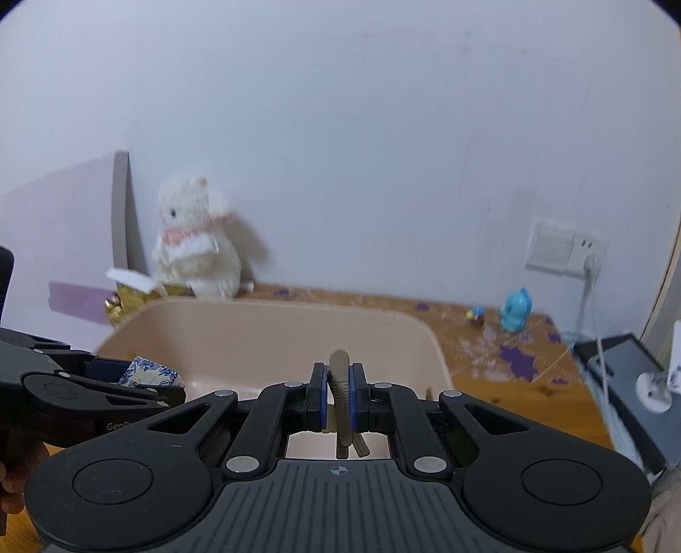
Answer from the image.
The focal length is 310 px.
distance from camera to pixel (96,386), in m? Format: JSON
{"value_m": 0.132}
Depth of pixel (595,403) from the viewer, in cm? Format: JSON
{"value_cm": 31.5}
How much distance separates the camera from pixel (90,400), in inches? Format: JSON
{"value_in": 4.3}
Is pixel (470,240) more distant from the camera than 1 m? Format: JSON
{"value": false}
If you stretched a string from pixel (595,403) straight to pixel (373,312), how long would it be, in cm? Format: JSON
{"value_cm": 35.1}
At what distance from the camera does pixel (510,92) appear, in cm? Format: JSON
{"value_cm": 36.2}
